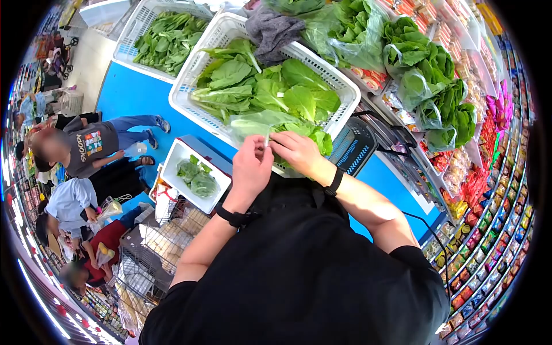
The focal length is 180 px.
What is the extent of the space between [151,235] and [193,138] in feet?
2.944

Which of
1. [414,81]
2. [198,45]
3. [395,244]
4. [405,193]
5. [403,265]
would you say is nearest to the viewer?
[403,265]

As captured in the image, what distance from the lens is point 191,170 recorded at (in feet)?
4.702

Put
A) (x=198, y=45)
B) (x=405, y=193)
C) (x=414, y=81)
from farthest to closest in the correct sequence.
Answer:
(x=405, y=193) → (x=198, y=45) → (x=414, y=81)

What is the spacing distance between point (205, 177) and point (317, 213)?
124.3 centimetres

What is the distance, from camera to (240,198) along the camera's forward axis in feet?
1.247

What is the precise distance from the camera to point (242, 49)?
625 mm

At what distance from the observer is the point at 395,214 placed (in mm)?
335

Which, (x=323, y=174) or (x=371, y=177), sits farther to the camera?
(x=371, y=177)

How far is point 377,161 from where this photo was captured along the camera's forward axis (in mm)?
1562

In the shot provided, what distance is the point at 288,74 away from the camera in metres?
0.655

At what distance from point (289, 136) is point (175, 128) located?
1477 millimetres

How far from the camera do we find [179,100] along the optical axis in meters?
0.610

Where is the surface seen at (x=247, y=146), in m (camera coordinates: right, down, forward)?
(-0.052, -0.040, 0.377)

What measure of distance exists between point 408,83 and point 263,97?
0.537 metres

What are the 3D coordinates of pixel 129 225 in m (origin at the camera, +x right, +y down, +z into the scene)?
(-1.819, 0.764, 1.605)

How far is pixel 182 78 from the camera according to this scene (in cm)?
55.1

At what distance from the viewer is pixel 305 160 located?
0.411m

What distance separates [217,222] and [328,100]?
612 millimetres

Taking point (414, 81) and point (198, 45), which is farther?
point (198, 45)

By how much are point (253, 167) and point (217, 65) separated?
20.56 inches

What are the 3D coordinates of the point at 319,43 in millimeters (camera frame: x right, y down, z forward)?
(154, -392, 451)

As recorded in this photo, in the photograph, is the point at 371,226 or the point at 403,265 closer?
the point at 403,265
